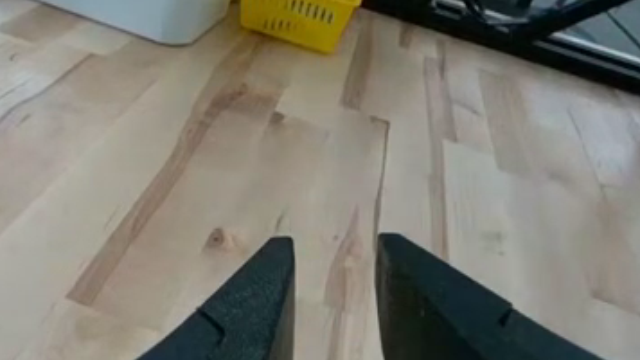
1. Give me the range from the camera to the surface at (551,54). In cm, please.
70.0 centimeters
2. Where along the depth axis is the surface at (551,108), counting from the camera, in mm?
596 millimeters
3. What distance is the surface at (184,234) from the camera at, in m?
0.302 meters
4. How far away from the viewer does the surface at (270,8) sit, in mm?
523 millimeters
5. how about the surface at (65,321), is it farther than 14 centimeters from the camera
yes
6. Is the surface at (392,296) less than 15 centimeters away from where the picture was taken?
yes
